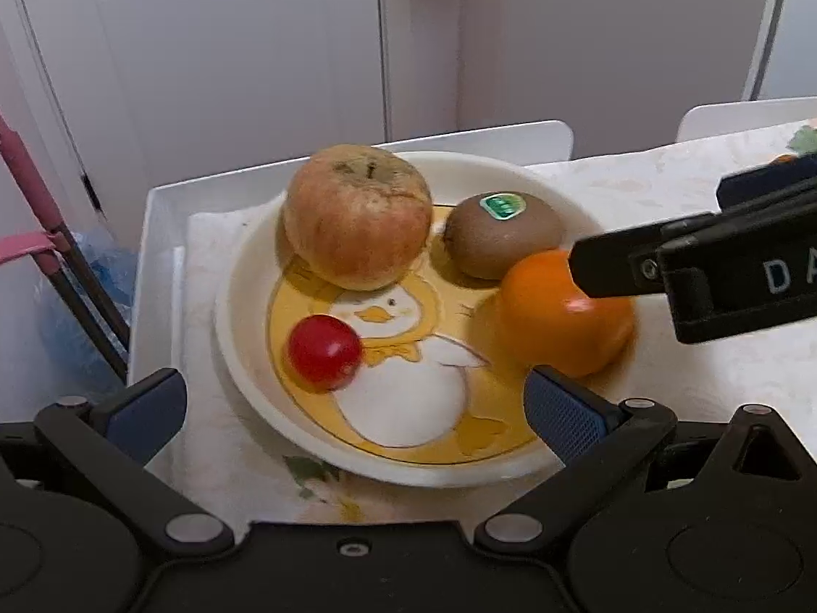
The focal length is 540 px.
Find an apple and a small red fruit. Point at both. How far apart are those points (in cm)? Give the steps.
Apple: pixel (355, 214), depth ≈ 23.0 cm
Small red fruit: pixel (324, 348), depth ≈ 22.0 cm
Difference across the image ≈ 5.7 cm
Depth difference = 23.0 - 22.0 = 1.0 cm
Straight-line distance = sqrt(difference across the image^2 + depth difference^2) = sqrt(5.7^2 + 1.0^2) = 5.8 cm
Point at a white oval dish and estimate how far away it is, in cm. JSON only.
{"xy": [456, 177], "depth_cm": 30.9}
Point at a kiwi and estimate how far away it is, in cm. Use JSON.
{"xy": [492, 230], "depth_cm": 25.2}
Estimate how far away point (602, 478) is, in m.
0.069
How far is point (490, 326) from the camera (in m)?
0.253
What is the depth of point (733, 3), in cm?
41.4
